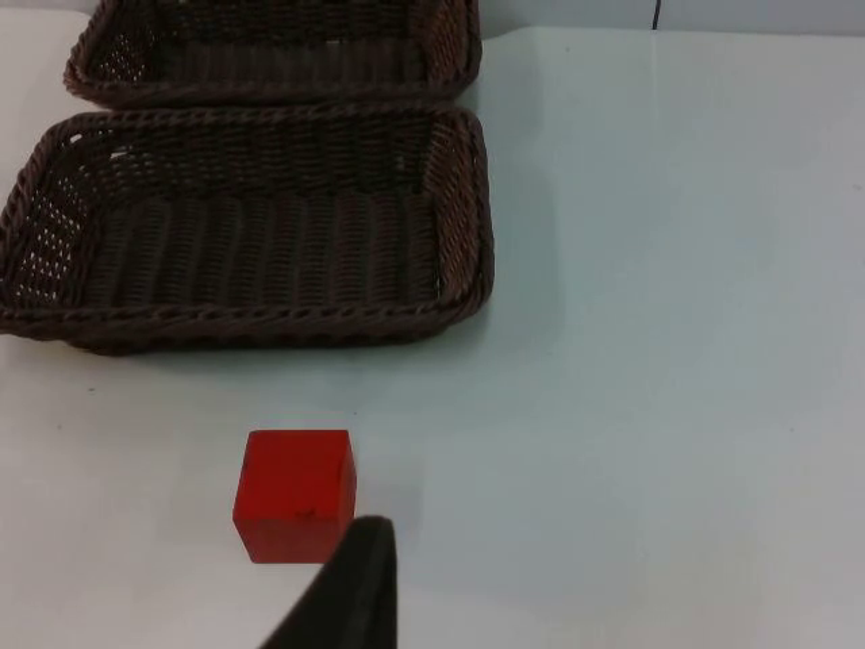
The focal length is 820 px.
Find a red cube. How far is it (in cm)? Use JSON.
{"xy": [296, 495], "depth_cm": 38.2}
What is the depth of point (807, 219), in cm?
55.0
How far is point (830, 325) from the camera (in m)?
0.492
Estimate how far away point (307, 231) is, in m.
0.545
